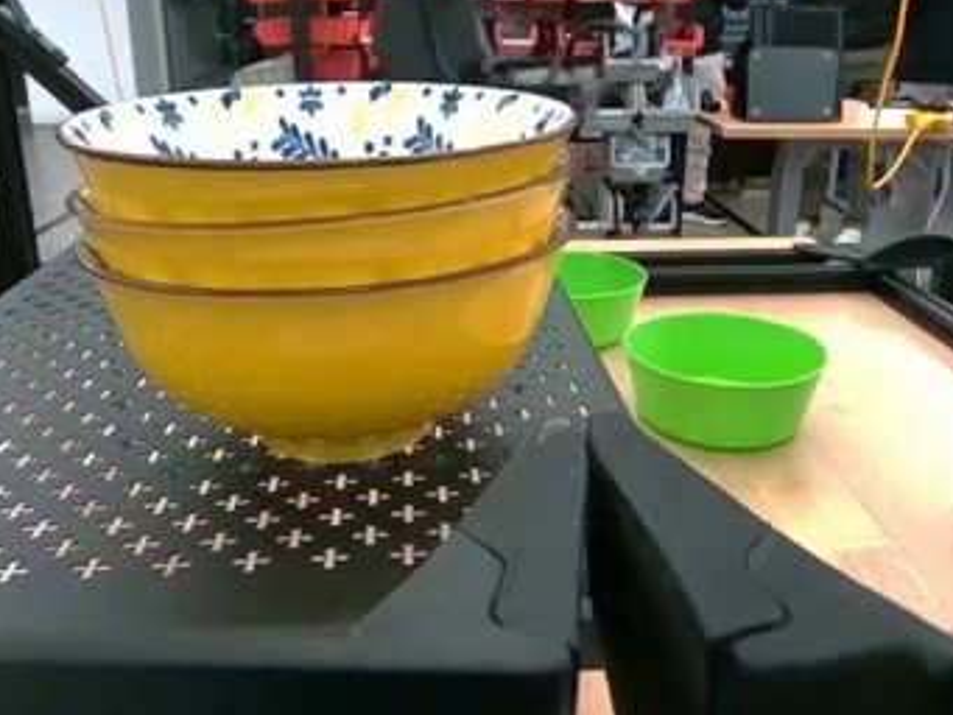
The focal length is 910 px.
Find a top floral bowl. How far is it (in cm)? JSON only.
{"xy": [303, 177], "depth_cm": 16.8}
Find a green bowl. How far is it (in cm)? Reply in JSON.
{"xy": [725, 356], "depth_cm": 61.0}
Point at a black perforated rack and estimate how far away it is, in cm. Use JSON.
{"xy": [18, 501], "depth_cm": 21.3}
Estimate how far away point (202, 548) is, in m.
0.20
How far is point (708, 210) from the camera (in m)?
3.23
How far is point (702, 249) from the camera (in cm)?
93.0
